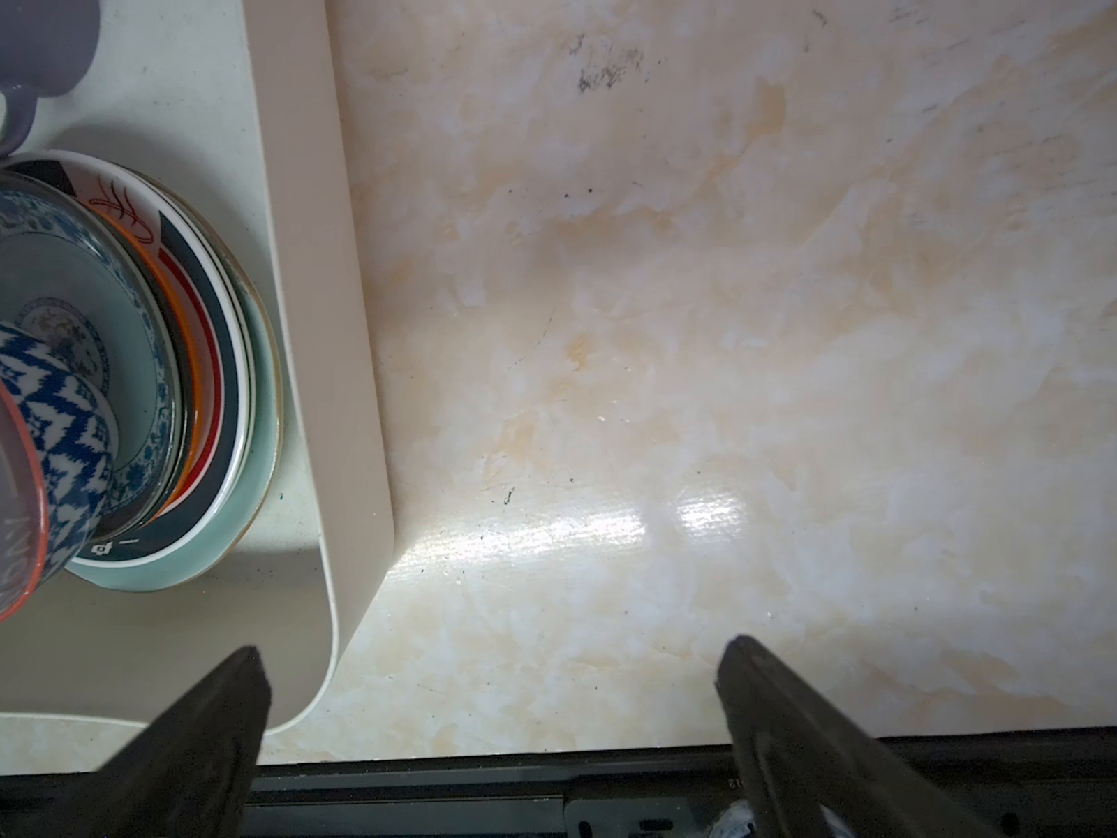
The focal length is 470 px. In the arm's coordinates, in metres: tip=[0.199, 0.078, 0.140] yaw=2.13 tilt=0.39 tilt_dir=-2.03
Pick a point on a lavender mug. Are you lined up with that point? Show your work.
Lavender mug: pixel (17, 47)
Spot straight below the gripper: (550, 474)
Error right in the picture ≈ -0.233 m
Error up in the picture ≈ 0.179 m
Picture right, in the arm's axes = (cos(yaw), sin(yaw)) = (cos(2.13), sin(2.13)) = (-0.531, 0.848)
Picture up, in the arm's axes = (-sin(yaw), cos(yaw)) = (-0.848, -0.531)
Move = error right * picture right + error up * picture up = -0.233 * (-0.531, 0.848) + 0.179 * (-0.848, -0.531) = (-0.028, -0.293) m
Target = tip + move = (0.199, 0.078) + (-0.028, -0.293) = (0.171, -0.215) m
Distance to move = sqrt((-0.028)^2 + (-0.293)^2) = 0.294 m
Lined up (within 0.02 m)? 0.294 >= 0.02, so no
